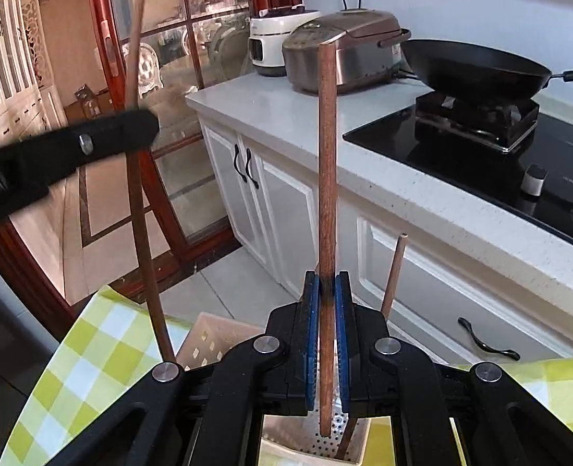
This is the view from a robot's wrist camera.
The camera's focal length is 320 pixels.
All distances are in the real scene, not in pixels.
Point (128, 289) and point (184, 234) sit about 43 cm from each other.
Depth-wise, of point (512, 213) and point (128, 289), the nearer is point (512, 213).
Looking through the camera, point (156, 352) is about 39 cm away.
